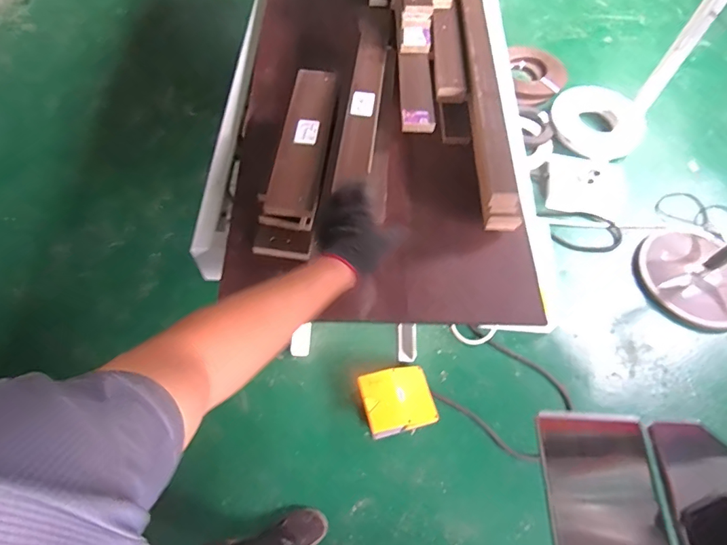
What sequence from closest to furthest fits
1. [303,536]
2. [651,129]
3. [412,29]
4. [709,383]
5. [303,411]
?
[412,29], [303,536], [303,411], [709,383], [651,129]

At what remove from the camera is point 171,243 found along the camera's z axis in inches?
66.21

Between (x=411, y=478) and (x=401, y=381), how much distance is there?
292 mm

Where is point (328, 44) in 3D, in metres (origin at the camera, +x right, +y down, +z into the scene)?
(-0.090, -0.573, 1.151)

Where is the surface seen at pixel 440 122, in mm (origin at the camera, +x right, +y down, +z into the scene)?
(170, -334, 1033)

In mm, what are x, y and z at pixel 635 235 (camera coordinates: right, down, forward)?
(1079, -150, 1888)

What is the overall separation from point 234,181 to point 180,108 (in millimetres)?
1275

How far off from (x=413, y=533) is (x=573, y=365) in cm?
78.2

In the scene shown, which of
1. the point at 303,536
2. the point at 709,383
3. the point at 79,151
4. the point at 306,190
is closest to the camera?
the point at 306,190

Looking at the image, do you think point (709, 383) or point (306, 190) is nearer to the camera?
point (306, 190)

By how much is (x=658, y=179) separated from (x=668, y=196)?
4.50 inches

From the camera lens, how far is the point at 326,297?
0.56 meters

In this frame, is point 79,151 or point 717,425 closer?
point 717,425

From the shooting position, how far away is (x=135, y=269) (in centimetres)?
168.0

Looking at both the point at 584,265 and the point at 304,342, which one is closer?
the point at 304,342

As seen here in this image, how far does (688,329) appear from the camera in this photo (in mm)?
1759

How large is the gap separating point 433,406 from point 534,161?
3.909 ft

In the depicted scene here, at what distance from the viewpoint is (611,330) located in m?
1.74

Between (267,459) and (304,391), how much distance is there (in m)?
0.23

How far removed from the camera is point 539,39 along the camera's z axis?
8.253 ft

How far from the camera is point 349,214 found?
0.63m

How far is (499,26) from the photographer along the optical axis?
1248 millimetres

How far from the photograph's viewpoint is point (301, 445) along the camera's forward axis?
144.2 centimetres
